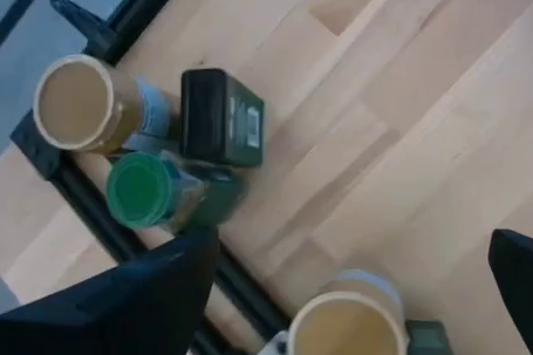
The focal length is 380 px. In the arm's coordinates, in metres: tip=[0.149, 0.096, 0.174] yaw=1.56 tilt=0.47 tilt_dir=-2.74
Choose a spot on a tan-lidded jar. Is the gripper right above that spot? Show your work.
Tan-lidded jar: at (348, 340)
Where the gripper would land: (373, 224)
Offset right in the image ≈ -0.009 m
Offset up in the image ≈ -0.055 m
Image right, in the arm's axes = (cos(yaw), sin(yaw)) = (cos(1.56), sin(1.56)) = (0.011, 1.000)
Image up, in the arm's axes = (-sin(yaw), cos(yaw)) = (-1.000, 0.011)
Move = offset right × image right + offset up × image up = -0.009 × (0.011, 1.000) + (-0.055) × (-1.000, 0.011) = (0.055, -0.010) m
New position = tip + move = (0.149, 0.096) + (0.055, -0.010) = (0.204, 0.086) m
Length of the move = √(0.055² + (-0.010)²) = 0.056 m
Lined up (within 0.02 m)? 0.056 ≥ 0.02, so no
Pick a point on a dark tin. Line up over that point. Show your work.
Dark tin: at (430, 343)
Where the gripper would land: (373, 224)
Offset right in the image ≈ 0.037 m
Offset up in the image ≈ -0.076 m
Image right, in the arm's axes = (cos(yaw), sin(yaw)) = (cos(1.56), sin(1.56)) = (0.011, 1.000)
Image up, in the arm's axes = (-sin(yaw), cos(yaw)) = (-1.000, 0.011)
Move = offset right × image right + offset up × image up = 0.037 × (0.011, 1.000) + (-0.076) × (-1.000, 0.011) = (0.076, 0.036) m
New position = tip + move = (0.149, 0.096) + (0.076, 0.036) = (0.225, 0.132) m
Length of the move = √(0.076² + 0.036²) = 0.084 m
Already lined up (within 0.02 m)? 0.084 ≥ 0.02, so no
